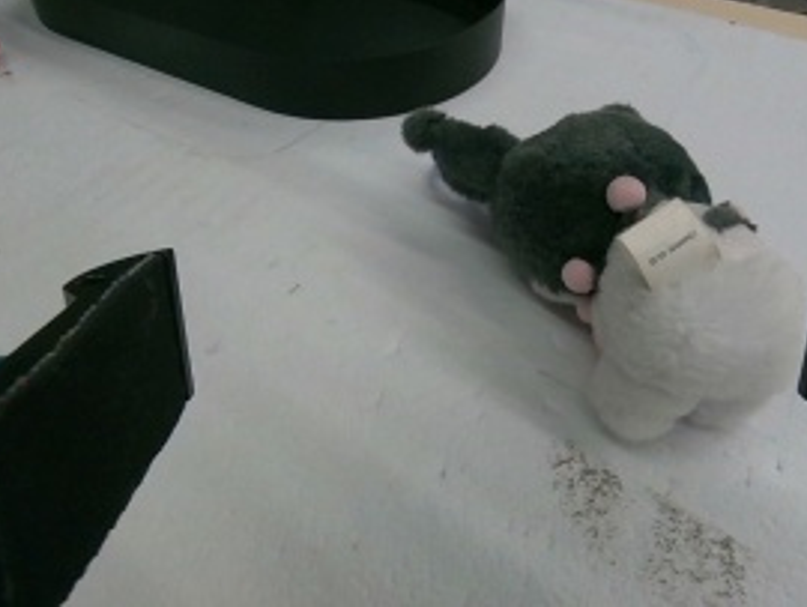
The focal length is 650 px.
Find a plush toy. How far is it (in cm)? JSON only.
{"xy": [685, 294], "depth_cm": 14.3}
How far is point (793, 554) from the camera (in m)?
0.152
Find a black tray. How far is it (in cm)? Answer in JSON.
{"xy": [321, 16], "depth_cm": 36.3}
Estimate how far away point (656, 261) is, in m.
0.144
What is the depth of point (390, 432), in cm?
17.6
